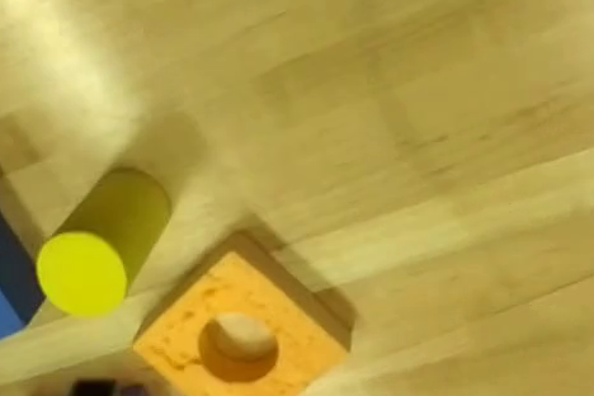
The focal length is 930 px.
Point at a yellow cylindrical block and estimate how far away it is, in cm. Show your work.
Pixel: (94, 255)
Endpoints: (71, 214), (138, 270)
Apparent span = √((138 - 71)² + (270 - 214)²) = 87 px
Real span ≈ 3.6 cm
Distance = focal length × real span / apparent span = 930 × 3.6 / 87 = 38.5 cm
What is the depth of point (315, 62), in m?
0.385
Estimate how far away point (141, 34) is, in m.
0.394
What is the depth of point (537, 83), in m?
0.372
